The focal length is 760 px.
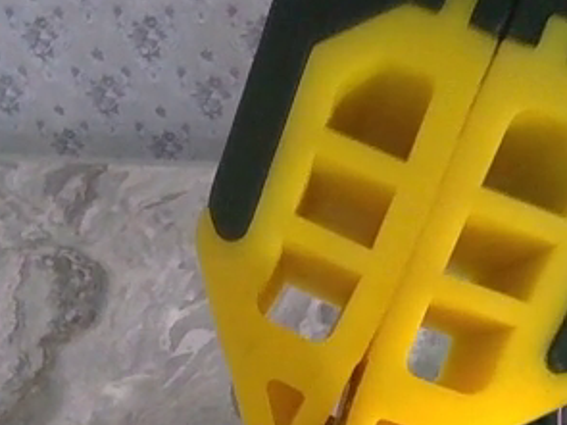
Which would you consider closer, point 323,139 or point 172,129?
point 323,139

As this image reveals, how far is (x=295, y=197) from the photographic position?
0.300 feet

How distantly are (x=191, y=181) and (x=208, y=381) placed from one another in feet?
0.823

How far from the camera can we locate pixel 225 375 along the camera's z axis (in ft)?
1.744

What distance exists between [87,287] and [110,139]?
273 mm

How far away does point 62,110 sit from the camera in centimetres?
82.8

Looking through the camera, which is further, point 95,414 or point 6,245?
point 6,245

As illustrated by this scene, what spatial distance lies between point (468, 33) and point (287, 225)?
0.099ft

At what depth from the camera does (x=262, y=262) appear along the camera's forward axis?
9.3 cm

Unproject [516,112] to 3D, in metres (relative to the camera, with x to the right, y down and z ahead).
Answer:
(0.026, -0.011, 0.087)

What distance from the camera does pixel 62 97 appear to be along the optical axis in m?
0.818

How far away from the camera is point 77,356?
0.551 metres

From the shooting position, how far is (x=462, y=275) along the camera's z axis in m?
0.100

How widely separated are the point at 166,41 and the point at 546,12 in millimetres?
709

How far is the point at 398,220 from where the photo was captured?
0.090 m

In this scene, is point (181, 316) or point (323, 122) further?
point (181, 316)

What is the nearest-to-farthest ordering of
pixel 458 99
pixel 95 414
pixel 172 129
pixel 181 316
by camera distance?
pixel 458 99 < pixel 95 414 < pixel 181 316 < pixel 172 129

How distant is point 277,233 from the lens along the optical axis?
0.092 metres

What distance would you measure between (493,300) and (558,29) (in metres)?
0.032

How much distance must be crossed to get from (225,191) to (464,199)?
0.028 m

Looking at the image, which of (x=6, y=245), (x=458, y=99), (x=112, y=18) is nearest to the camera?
(x=458, y=99)

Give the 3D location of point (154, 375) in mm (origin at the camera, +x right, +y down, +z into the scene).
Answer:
(-93, 118, 534)

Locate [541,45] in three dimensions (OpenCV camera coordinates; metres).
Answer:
(0.029, -0.019, 0.086)
